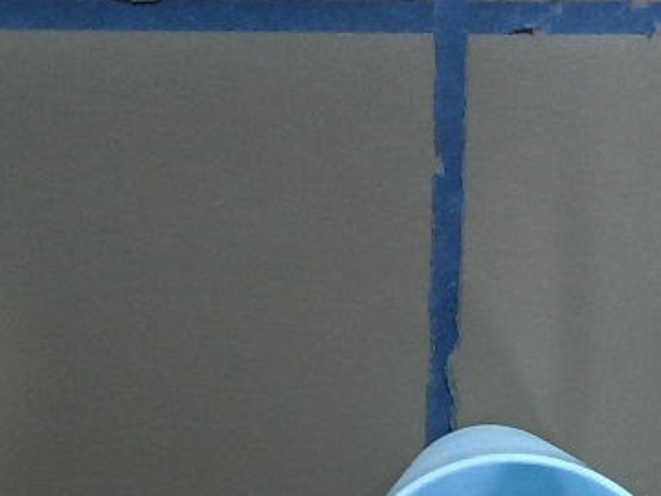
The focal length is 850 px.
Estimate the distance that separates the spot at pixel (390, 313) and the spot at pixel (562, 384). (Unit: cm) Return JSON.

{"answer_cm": 5.6}

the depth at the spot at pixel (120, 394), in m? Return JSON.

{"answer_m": 0.267}

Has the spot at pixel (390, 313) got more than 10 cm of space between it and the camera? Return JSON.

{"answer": true}

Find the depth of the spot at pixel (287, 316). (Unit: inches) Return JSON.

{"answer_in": 10.2}

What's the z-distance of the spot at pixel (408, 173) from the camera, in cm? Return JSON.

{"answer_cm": 25.5}

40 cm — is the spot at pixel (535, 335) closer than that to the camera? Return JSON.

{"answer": true}

